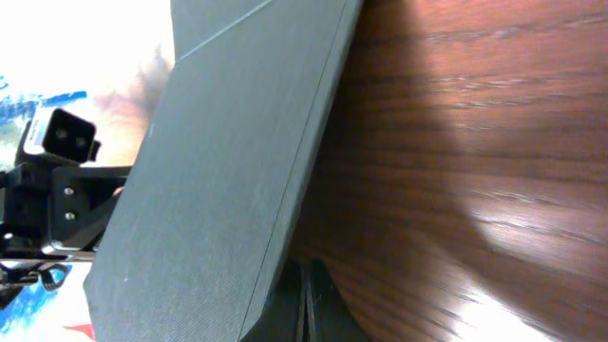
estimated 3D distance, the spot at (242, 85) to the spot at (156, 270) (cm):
9.1
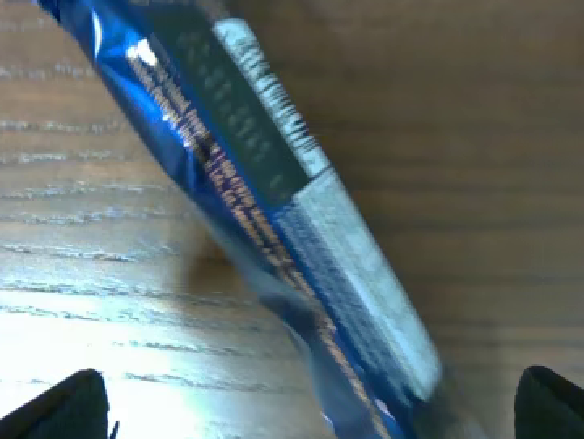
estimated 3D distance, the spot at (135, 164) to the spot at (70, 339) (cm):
4.4
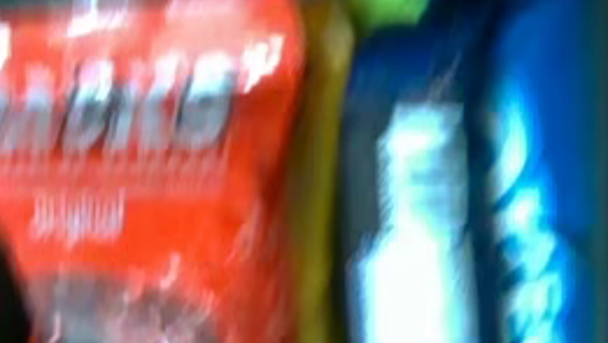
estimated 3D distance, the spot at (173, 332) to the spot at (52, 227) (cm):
4.5
